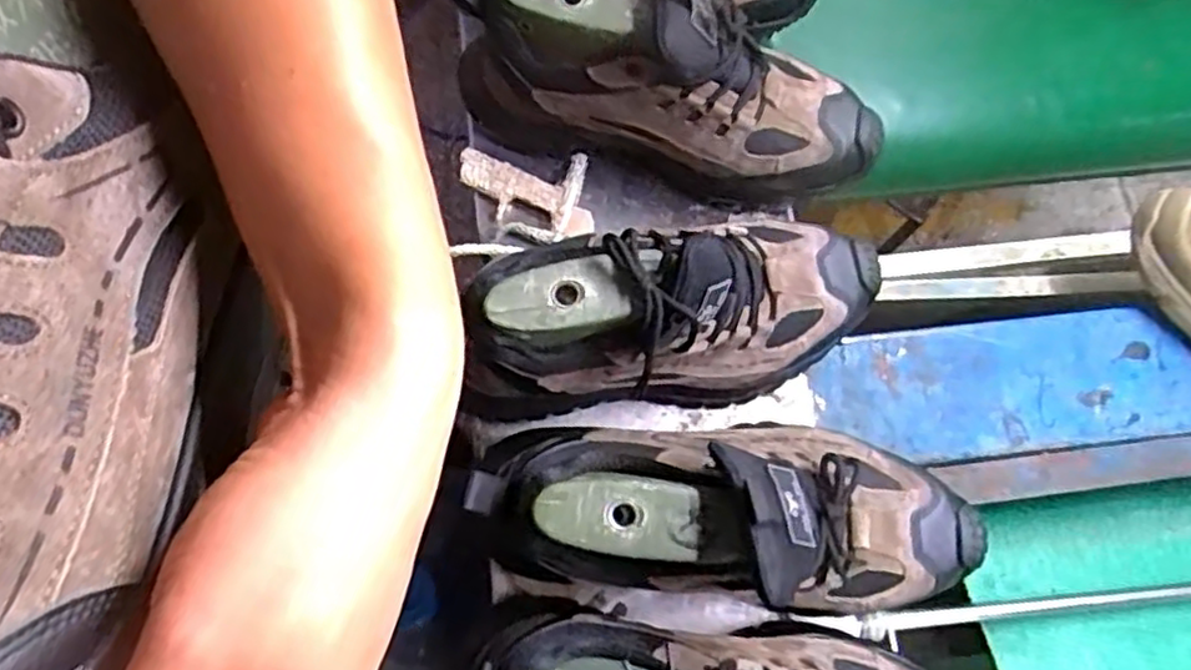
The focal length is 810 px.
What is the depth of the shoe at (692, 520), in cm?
46.9
